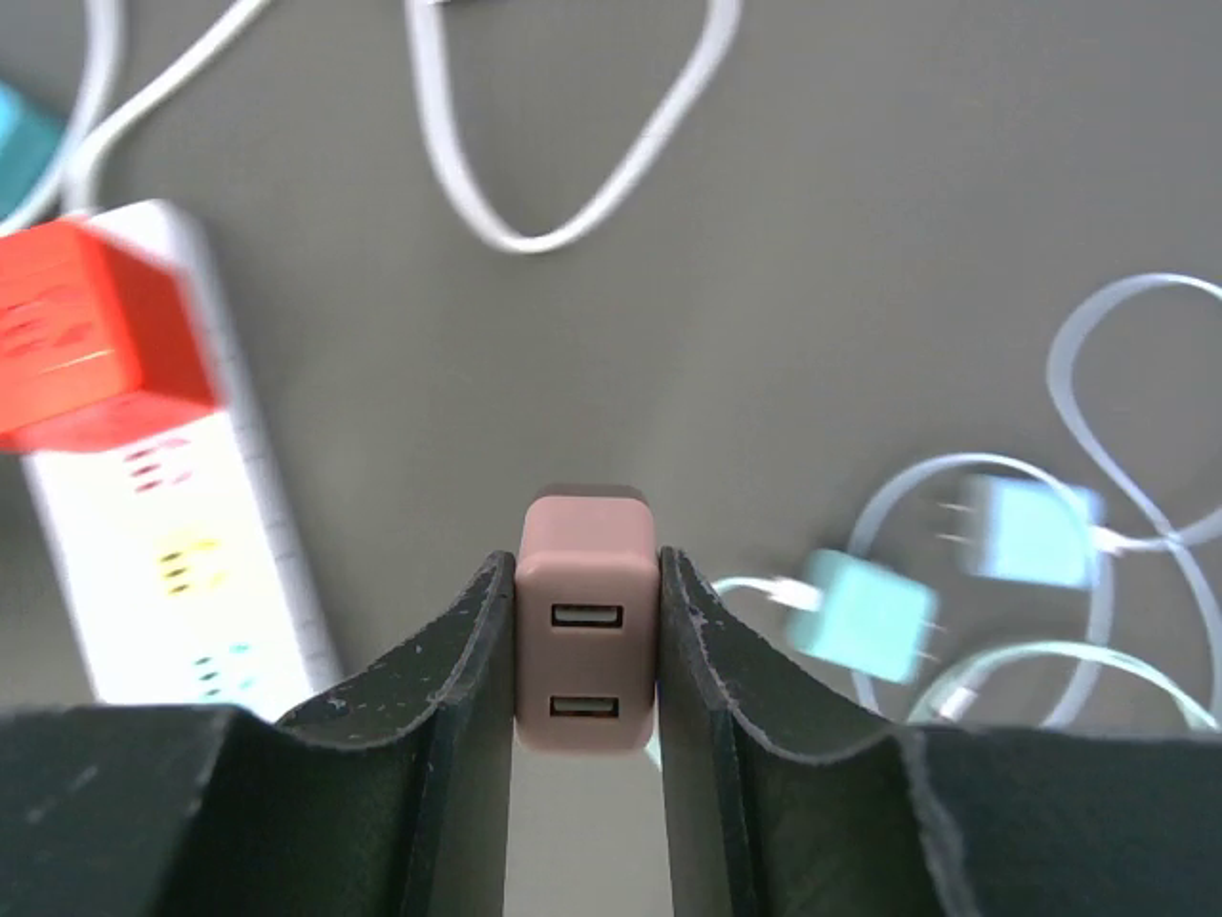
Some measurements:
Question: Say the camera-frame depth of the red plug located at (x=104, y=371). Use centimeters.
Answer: The camera is 23.0 cm from the red plug located at (x=104, y=371).

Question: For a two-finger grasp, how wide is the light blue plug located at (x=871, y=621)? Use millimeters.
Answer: I'd estimate 44 mm.

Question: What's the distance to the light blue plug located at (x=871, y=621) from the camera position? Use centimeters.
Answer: 29.3 cm or so.

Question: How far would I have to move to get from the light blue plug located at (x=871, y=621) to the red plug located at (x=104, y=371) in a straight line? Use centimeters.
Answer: Estimated: 28.3 cm.

